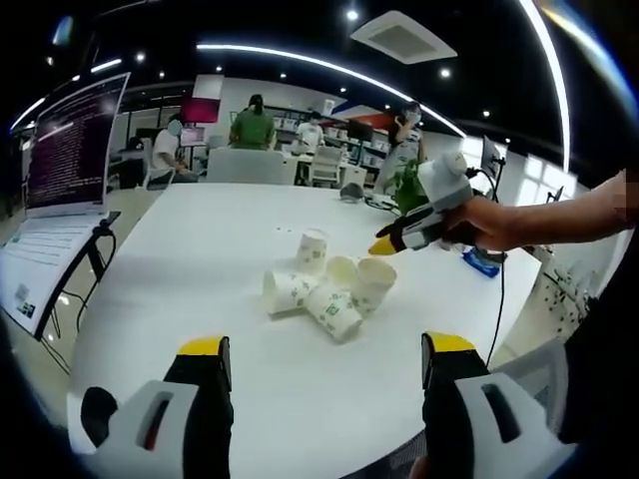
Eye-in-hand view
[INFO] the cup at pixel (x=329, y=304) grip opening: 0.065m.
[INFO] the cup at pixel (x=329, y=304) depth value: 0.320m.
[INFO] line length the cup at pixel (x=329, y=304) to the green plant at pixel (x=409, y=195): 0.664m.
